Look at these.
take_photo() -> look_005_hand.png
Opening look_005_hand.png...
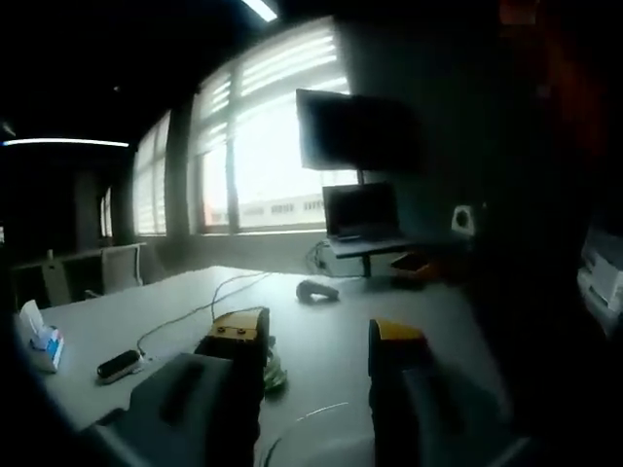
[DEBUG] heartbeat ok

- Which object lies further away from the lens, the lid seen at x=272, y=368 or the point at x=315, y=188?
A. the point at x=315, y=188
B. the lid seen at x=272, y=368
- A. the point at x=315, y=188
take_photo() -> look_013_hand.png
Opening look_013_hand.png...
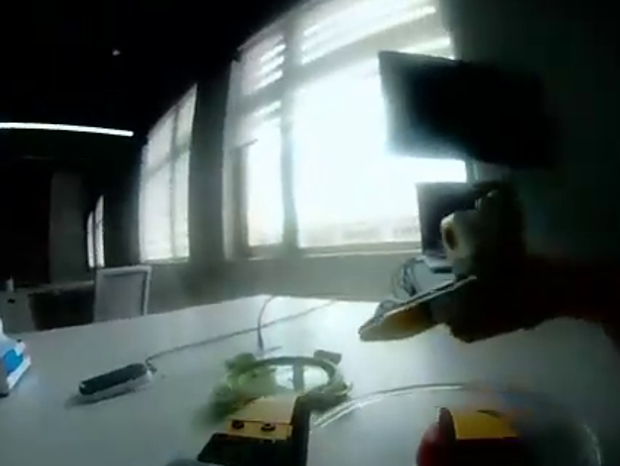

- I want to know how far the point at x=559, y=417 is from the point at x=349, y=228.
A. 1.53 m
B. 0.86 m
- A. 1.53 m
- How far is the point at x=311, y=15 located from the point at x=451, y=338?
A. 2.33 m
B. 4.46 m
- A. 2.33 m
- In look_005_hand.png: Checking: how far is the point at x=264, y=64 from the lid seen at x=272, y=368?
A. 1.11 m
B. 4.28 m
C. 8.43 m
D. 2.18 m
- D. 2.18 m
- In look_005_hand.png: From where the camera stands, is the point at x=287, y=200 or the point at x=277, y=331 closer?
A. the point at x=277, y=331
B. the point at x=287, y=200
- A. the point at x=277, y=331
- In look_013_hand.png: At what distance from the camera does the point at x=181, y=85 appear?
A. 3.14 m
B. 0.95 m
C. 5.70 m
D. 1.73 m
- A. 3.14 m
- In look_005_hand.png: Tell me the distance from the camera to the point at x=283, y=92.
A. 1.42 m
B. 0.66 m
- A. 1.42 m
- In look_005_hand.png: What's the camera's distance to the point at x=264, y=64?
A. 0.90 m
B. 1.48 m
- B. 1.48 m
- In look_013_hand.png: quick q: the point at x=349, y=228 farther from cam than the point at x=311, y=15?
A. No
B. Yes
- A. No
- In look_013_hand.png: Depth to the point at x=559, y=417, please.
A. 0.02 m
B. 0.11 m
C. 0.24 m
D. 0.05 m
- B. 0.11 m
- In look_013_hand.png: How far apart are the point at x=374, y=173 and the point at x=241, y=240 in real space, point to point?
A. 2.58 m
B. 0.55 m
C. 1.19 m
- C. 1.19 m
